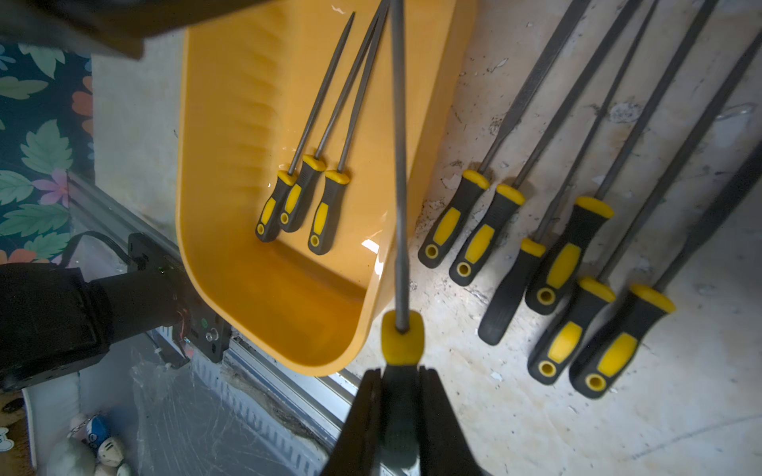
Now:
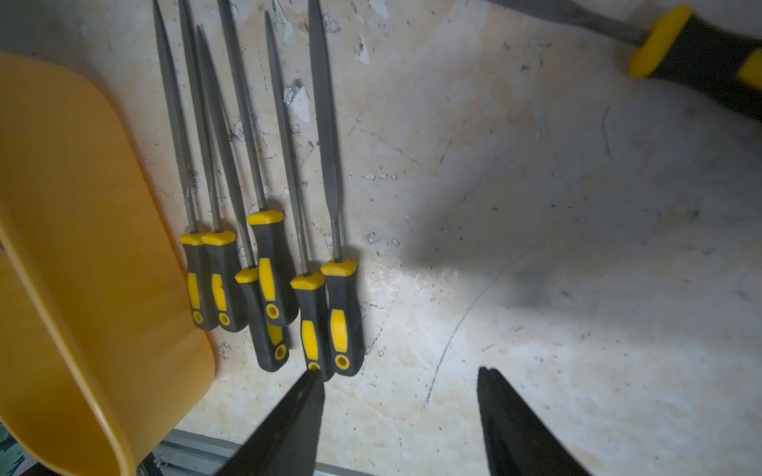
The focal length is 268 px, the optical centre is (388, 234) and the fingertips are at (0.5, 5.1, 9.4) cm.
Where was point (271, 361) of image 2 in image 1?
[497, 335]
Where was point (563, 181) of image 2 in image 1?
out of view
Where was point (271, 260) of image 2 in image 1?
[582, 251]
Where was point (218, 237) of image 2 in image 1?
[519, 195]
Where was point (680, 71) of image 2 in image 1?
out of view
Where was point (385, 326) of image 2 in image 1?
[643, 370]
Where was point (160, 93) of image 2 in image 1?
[542, 27]
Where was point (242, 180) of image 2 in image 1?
[577, 156]
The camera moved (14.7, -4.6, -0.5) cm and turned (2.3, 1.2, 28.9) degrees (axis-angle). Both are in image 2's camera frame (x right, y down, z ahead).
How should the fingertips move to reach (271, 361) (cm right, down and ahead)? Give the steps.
In image 1: (497, 335)
Lens distortion: small
With the camera's turn undone = (497, 335) rotated by (-2.3, -1.2, -28.9) degrees = (530, 281)
Shift in x = 530 − 271 = 259 px
Pixels from centre = 530 − 388 = 142 px
Depth = (focal length × move right − pixels from centre × move ahead) / shift = (268 × 14.7 − 142 × (-0.5)) / 259 = (3939.6 − (-71)) / 259 = 4010.6 / 259 = 15.5 cm
Right of the camera ≈ -6.8 cm
Down from the camera ≈ 6.9 cm
From the fingertips = (right, down, depth) − fingertips = (-6.8, 6.9, 15.5) − (0.5, 5.1, 9.4) = (-7.3, 1.8, 6.1) cm
Between the fingers? no
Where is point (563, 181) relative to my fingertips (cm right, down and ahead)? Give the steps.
In image 1: out of view, so can't triangulate
Depth ≈ 10.1 cm
Right of the camera ≈ 6.6 cm
Down from the camera ≈ -1.8 cm
From the fingertips = (right, down, depth) − fingertips = (6.6, -1.8, 10.1) − (0.5, 5.1, 9.4) = (6.1, -6.9, 0.7) cm
Between the fingers? no
